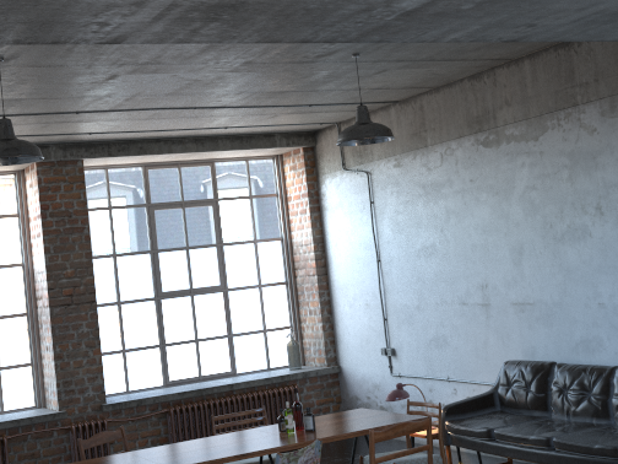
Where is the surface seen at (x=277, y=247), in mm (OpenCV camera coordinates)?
(-420, 204, 14837)

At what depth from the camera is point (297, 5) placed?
5.27m

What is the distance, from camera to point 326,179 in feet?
46.1

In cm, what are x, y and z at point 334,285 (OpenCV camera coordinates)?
(33, 69, 1411)

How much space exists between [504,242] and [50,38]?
6.27 meters

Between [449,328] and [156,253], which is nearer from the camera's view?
[449,328]

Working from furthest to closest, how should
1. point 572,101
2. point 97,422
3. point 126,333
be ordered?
1. point 126,333
2. point 97,422
3. point 572,101

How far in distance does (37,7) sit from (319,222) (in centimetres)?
958

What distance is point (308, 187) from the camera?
1423 centimetres

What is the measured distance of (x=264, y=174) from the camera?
1483 centimetres

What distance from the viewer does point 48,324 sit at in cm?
1279

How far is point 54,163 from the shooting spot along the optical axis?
12.8 metres

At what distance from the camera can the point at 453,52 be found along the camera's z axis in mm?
9572

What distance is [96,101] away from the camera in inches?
400

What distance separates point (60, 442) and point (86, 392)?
620mm

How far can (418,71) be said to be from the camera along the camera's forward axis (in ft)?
34.2

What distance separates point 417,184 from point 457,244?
3.19 ft

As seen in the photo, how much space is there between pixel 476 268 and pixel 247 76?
3234 mm

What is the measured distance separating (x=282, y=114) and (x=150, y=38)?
6.75m

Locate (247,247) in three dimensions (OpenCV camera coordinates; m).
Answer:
(-0.82, 0.20, 14.64)

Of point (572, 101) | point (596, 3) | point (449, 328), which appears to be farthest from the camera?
point (449, 328)

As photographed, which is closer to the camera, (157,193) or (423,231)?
(423,231)

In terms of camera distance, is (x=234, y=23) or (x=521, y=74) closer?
(x=234, y=23)
